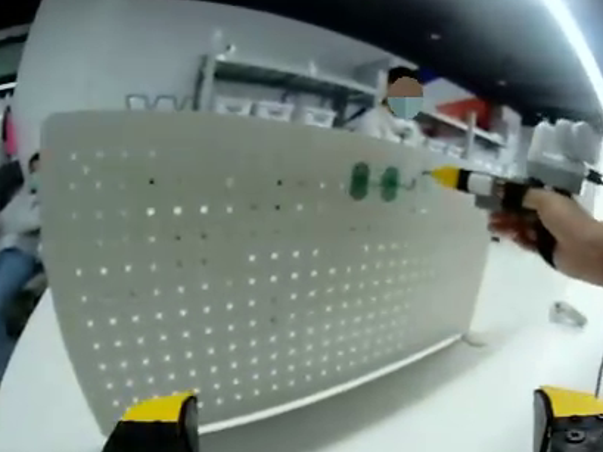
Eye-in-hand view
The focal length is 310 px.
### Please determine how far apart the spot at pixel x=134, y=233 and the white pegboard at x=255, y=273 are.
5.2 inches.

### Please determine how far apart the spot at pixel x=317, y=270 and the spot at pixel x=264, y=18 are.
118.5 inches.

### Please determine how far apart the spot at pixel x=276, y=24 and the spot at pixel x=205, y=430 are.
125.0 inches.

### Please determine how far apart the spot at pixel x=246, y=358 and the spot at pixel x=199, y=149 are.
9.2 inches.

